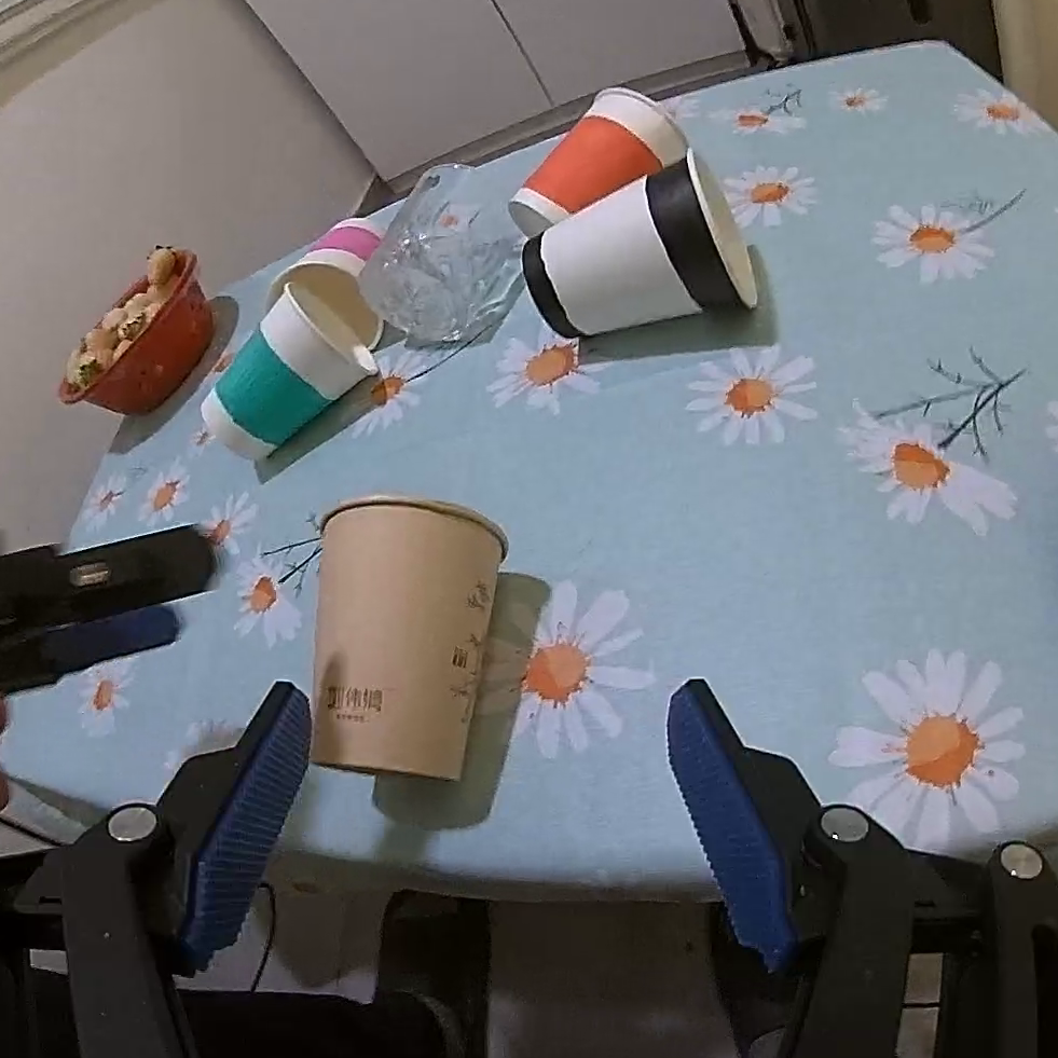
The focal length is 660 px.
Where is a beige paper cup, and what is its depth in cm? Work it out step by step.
Pixel: (411, 569)
Edge pixels: (390, 771), (418, 498)
Apparent size = √((418 - 390)² + (771 - 498)²) = 274 px
True size ≈ 8.6 cm
Depth = focal length × true size / apparent size = 660 × 8.6 / 274 = 20.7 cm
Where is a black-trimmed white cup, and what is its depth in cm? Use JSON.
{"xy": [662, 248], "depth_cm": 24.0}
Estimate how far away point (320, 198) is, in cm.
140.0
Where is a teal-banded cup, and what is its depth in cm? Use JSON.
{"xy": [303, 356], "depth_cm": 33.9}
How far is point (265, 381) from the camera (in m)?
0.35
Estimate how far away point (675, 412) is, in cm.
26.2
